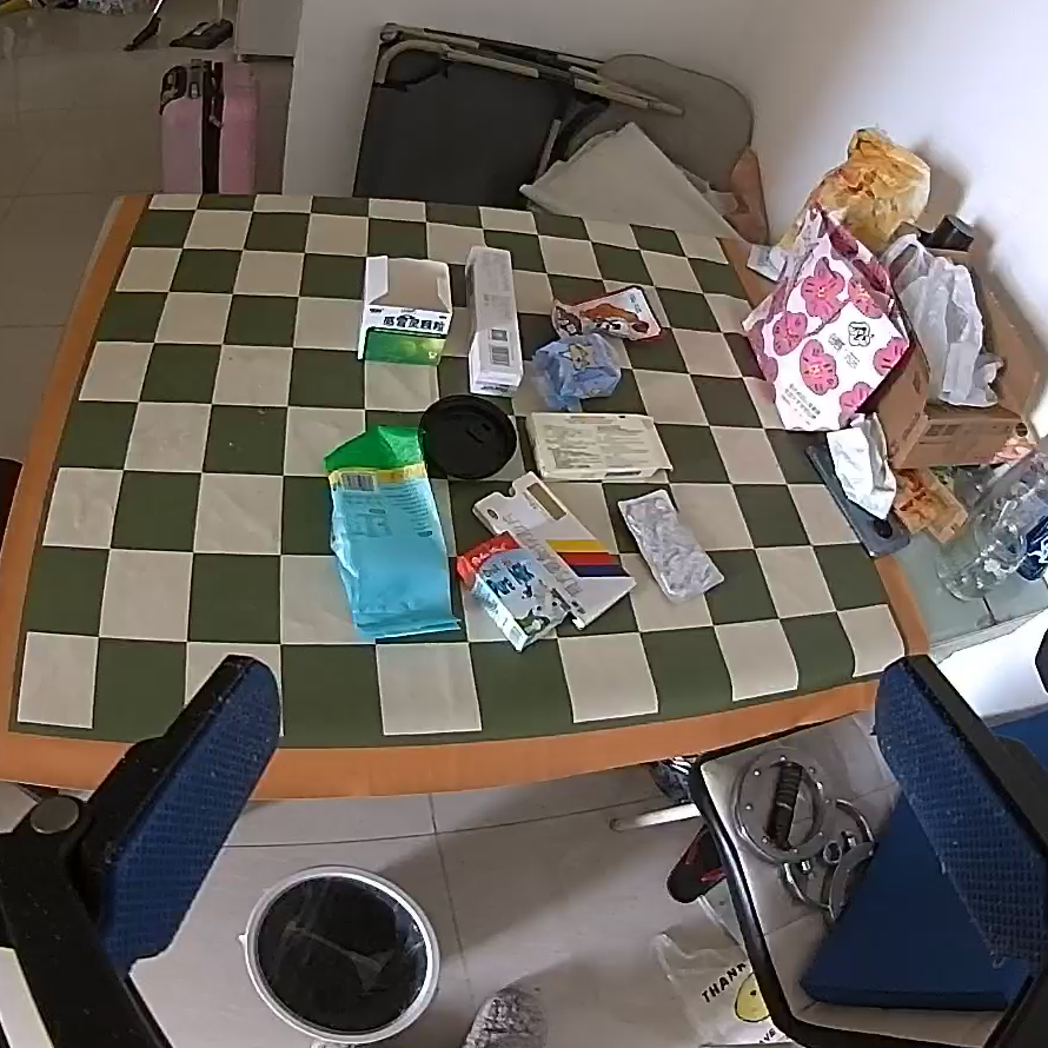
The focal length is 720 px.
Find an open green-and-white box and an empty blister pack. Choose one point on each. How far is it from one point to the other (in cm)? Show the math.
Open green-and-white box: pixel (404, 314), depth ~ 67.4 cm
Empty blister pack: pixel (669, 546), depth ~ 67.6 cm
Gap in the image plane ~ 33.8 cm
Depth gap = 67.6 - 67.4 = 0.2 cm
Distance = sqrt(gap in the image plane**2 + depth gap**2) = sqrt(33.8**2 + 0.2**2) = 33.8 cm
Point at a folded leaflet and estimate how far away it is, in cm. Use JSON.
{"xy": [598, 444], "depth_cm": 73.0}
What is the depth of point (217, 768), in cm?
8.8
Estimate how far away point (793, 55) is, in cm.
130.8
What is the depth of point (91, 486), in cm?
52.3
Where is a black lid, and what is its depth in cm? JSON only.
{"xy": [468, 436], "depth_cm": 68.1}
